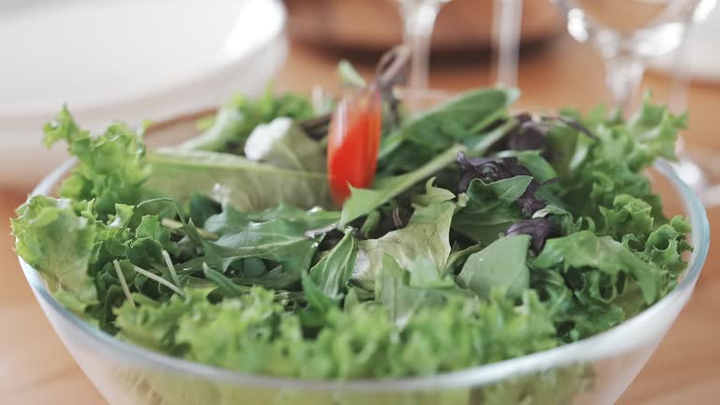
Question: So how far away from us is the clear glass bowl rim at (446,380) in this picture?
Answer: 371 millimetres.

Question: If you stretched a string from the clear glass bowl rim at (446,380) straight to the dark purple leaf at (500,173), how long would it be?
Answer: 119 millimetres.

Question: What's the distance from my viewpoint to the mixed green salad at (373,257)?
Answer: 444 millimetres.

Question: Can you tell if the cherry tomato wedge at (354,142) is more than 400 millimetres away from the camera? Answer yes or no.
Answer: Yes.

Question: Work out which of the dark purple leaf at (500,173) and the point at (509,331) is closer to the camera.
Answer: The point at (509,331).

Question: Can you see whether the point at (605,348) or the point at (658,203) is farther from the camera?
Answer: The point at (658,203).

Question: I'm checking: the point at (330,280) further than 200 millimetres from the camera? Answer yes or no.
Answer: Yes.

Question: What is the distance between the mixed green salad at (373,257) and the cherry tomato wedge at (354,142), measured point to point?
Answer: 62 millimetres.

